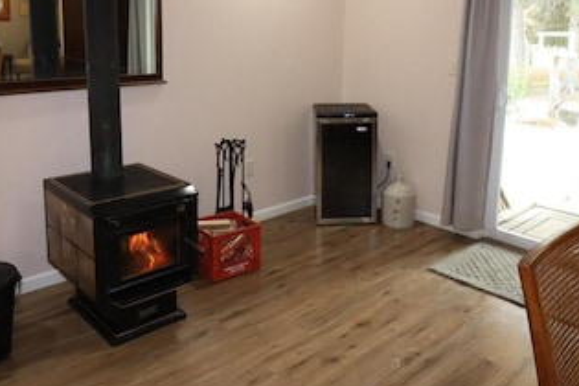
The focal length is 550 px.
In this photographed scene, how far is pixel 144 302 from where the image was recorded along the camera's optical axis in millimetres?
2801

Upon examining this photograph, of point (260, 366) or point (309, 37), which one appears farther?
point (309, 37)

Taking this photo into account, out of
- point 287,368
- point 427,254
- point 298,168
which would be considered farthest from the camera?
point 298,168

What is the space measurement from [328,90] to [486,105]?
1.36m

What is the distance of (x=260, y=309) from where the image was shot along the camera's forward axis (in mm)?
3091

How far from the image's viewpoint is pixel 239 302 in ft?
10.4

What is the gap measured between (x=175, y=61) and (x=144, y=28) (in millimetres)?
313

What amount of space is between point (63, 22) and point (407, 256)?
259 cm

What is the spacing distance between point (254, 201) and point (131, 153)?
3.79 feet

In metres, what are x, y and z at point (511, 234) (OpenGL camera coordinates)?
(1.60, -0.28, -3.96)

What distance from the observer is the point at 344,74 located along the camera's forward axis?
4.61m

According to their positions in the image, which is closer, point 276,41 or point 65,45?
point 65,45

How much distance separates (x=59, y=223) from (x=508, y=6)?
3062mm

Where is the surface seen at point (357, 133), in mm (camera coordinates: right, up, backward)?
(515, 465, -4087)

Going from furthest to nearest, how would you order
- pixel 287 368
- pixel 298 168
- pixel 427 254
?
1. pixel 298 168
2. pixel 427 254
3. pixel 287 368

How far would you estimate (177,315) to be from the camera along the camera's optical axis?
2.97 metres

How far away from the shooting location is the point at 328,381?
254 centimetres

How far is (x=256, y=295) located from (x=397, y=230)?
1.44 meters

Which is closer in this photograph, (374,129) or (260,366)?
(260,366)

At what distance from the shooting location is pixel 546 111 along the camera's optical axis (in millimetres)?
3749

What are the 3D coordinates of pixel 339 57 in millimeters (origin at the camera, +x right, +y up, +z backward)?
(426, 1166, -4544)

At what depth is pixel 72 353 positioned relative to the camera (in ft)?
8.85

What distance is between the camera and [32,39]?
111 inches
